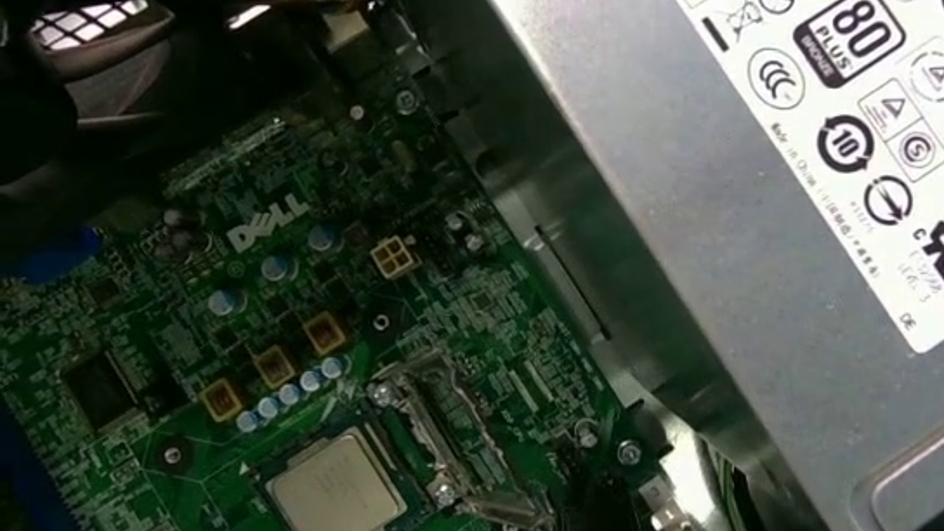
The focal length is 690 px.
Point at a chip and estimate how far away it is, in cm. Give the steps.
Position in the image: (334, 493)
Endpoints: (289, 526), (383, 468)
Span in pixels = √((383 - 289)² + (526 - 468)²) = 110 px
Real span ≈ 3.3 cm
Distance from the camera = focal length · real span / span in pixels = 690 · 3.3 / 110 = 20.7 cm
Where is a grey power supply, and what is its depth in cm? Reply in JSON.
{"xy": [781, 106], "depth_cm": 8.0}
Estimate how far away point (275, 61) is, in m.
0.19
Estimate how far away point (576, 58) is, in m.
0.08
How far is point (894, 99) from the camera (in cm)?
8.1
